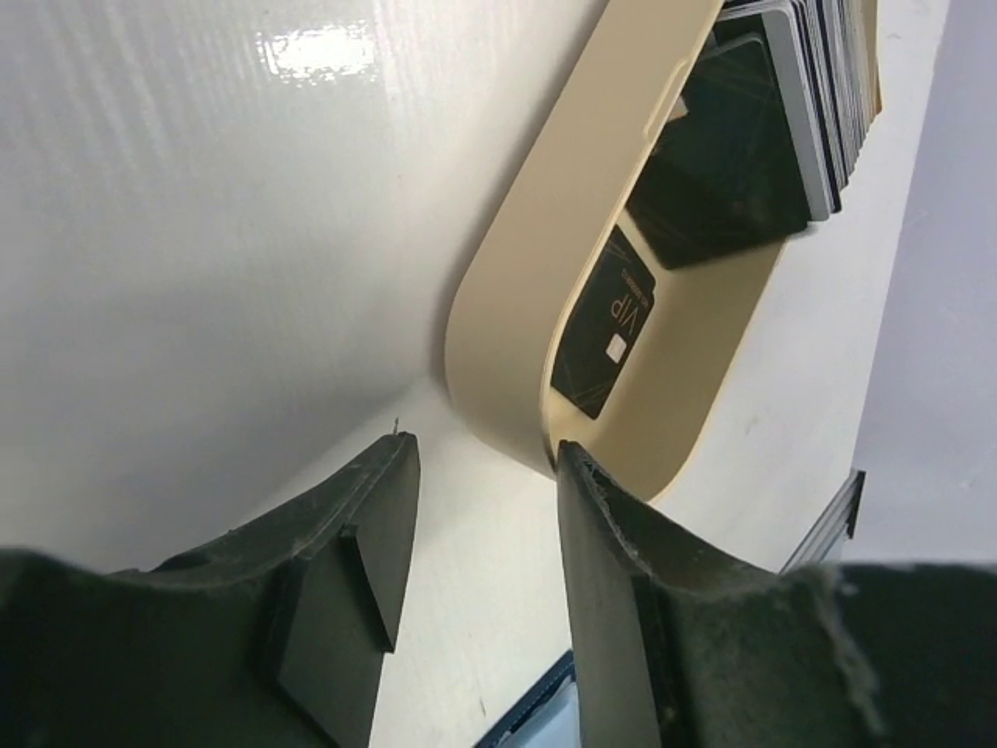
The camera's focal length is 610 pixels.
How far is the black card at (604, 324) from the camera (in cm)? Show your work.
Real size ≈ 5.9 cm
Endpoints: (568, 397), (638, 258)
Size in pixels = √((638 - 568)² + (397 - 258)²) = 156 px
Distance = focal length × real size / size in pixels = 610 × 5.9 / 156 = 23.1 cm
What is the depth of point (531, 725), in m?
0.257
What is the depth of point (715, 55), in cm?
16.9
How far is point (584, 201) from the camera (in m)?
0.151
